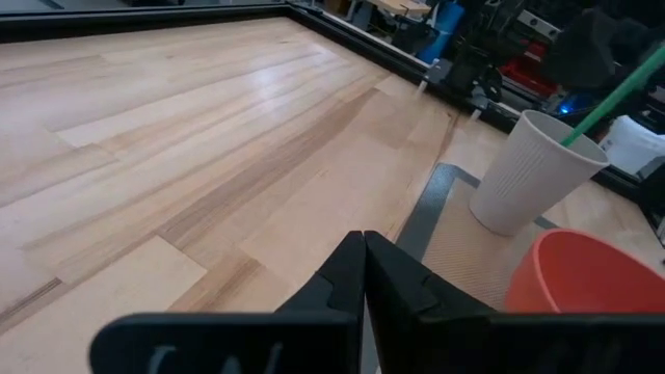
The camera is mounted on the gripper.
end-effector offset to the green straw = Right 212 millimetres, up 49 millimetres and forward 165 millimetres
